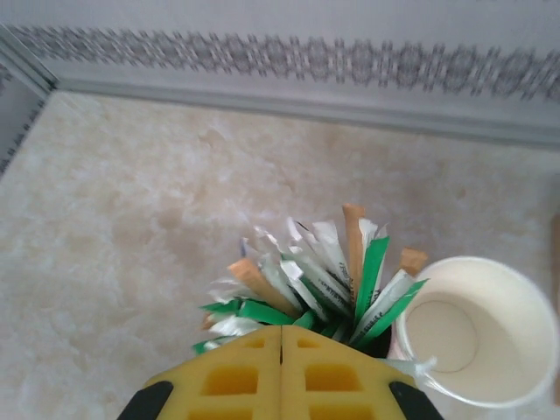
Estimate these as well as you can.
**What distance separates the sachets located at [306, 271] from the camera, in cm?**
Around 21.8cm.

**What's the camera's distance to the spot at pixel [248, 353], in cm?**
Around 7.4cm.

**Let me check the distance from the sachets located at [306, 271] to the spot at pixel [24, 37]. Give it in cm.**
Around 69.6cm.

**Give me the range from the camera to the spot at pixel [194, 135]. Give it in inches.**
Around 21.7in.

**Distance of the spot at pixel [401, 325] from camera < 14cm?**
No.

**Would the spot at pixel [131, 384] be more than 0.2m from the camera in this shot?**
Yes.

